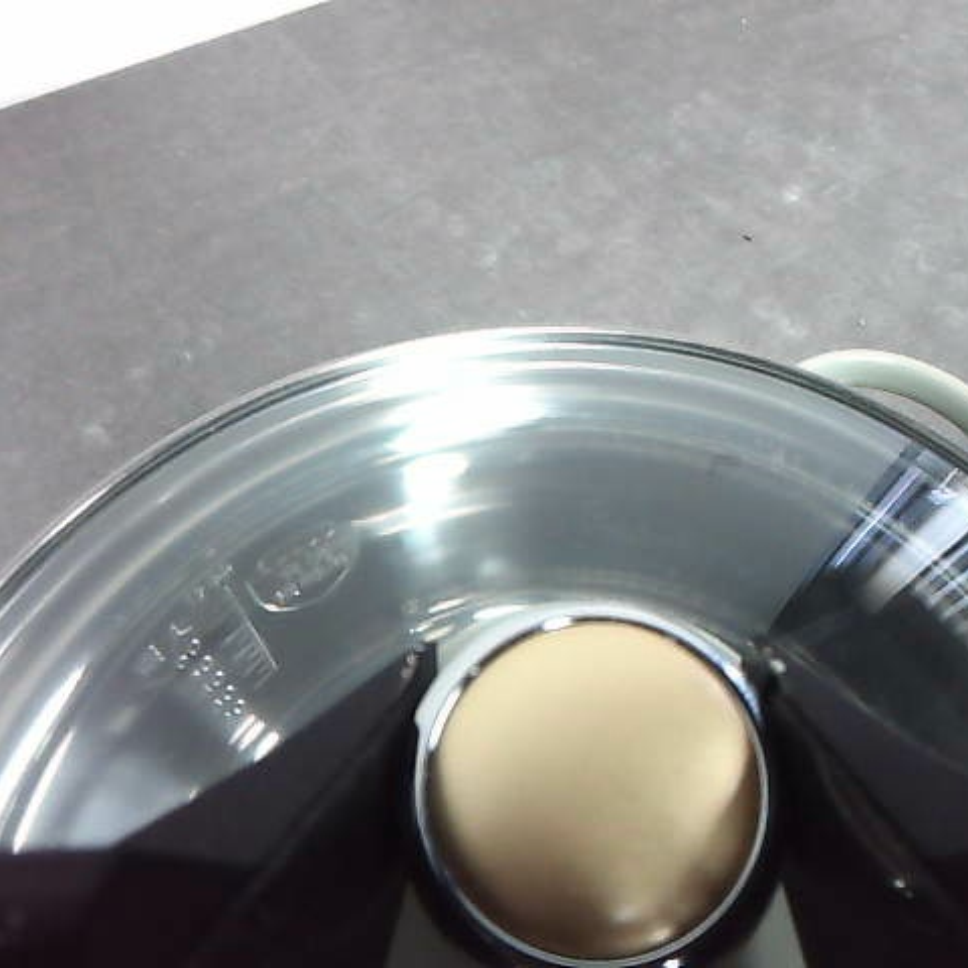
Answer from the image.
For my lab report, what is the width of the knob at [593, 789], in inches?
1.3in
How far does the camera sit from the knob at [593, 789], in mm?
96mm
